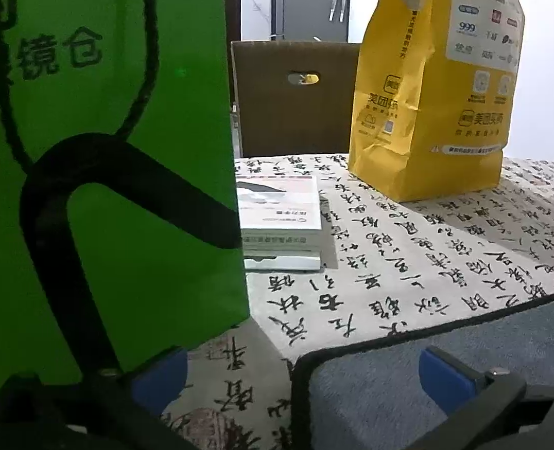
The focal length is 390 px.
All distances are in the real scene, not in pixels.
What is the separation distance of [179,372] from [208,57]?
0.136 meters

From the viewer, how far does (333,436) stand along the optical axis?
149 millimetres

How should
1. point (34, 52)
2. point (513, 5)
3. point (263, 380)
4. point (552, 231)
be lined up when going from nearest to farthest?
point (34, 52) < point (263, 380) < point (513, 5) < point (552, 231)

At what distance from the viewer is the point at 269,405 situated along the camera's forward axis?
0.583 feet

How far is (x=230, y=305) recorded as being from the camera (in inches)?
8.89

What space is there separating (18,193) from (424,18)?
0.376m

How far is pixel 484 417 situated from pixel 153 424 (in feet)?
0.230

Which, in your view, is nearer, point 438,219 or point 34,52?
point 34,52

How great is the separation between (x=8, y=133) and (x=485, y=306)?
0.293 meters

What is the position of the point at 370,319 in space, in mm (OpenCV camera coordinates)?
(60, 60, 236)

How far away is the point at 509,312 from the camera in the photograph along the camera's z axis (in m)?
0.217

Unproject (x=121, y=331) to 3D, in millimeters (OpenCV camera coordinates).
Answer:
(-80, 53, 179)

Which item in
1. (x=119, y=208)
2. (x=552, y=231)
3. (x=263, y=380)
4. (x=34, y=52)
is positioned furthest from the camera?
(x=552, y=231)

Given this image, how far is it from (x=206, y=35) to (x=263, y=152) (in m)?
0.941

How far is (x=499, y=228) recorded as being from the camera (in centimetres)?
34.8

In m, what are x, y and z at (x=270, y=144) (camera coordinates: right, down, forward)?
(-0.020, -0.230, 1.088)

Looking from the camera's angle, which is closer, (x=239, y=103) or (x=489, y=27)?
(x=489, y=27)

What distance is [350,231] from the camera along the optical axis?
0.341 m

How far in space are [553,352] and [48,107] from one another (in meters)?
0.285

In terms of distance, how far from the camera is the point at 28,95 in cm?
11.7

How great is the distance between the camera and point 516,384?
0.257 ft

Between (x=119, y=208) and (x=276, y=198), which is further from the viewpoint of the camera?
(x=276, y=198)

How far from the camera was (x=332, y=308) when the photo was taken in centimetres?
24.6
